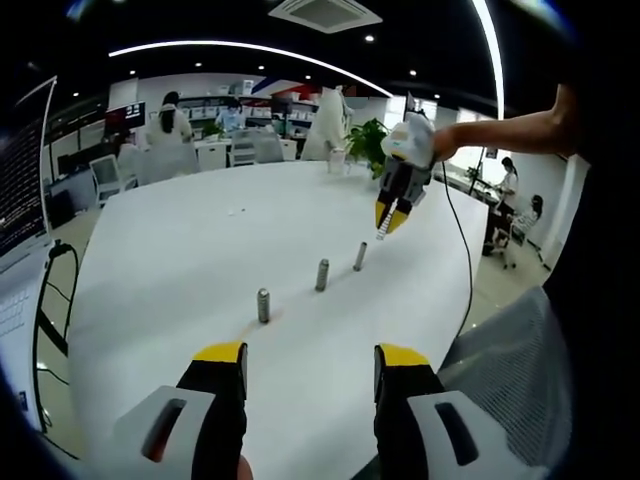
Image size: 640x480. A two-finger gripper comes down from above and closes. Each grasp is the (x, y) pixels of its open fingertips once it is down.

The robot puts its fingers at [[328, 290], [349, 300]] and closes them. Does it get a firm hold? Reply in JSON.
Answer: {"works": false, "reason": "misses"}

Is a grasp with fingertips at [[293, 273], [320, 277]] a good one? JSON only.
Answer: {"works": false, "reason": "finger_hits_object"}

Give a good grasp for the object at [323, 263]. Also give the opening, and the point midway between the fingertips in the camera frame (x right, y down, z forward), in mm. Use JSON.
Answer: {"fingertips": [[308, 275], [335, 278]], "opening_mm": 44, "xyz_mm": [12, 44, 333]}

